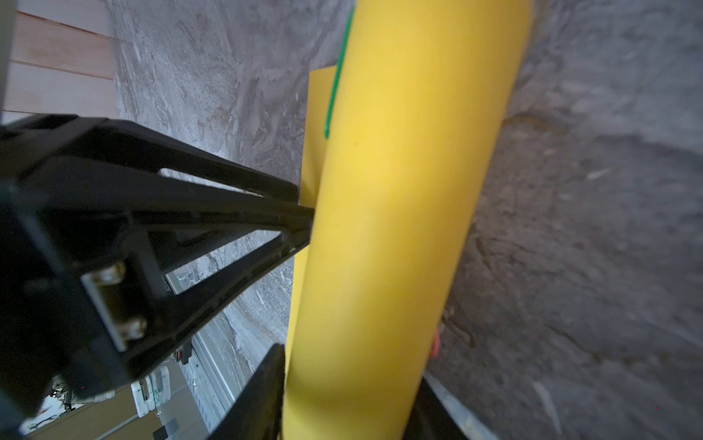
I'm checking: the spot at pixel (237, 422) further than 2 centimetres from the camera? yes
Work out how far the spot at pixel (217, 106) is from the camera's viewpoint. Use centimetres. ~18.0 centimetres
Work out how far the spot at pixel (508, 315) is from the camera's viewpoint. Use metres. ~0.075 metres
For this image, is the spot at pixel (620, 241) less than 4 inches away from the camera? yes
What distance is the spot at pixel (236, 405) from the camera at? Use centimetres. ~6.6 centimetres
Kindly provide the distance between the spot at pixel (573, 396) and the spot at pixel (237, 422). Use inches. ~3.5 inches
